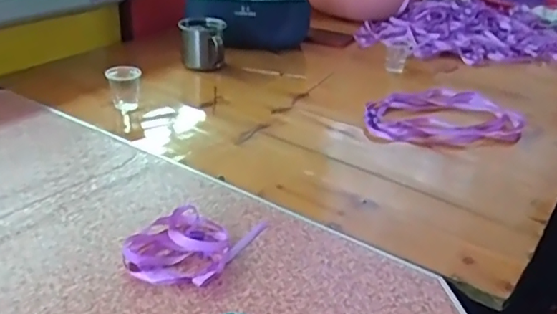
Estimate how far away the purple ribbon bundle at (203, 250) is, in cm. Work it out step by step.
Edges: (124, 264), (266, 223)
Actual span ≈ 14.9 cm
Span in the image = √((266 − 124)² + (264 − 223)²) = 148 px
Focal length ≈ 550 px
Depth = focal length × actual span ÷ span in the image = 550 × 14.9 ÷ 148 = 55.4 cm
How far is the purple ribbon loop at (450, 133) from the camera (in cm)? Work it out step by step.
Edges: (364, 113), (524, 121)
Actual span ≈ 25.3 cm
Span in the image = √((524 − 364)² + (121 − 113)²) = 160 px
Depth = focal length × actual span ÷ span in the image = 550 × 25.3 ÷ 160 = 87.0 cm
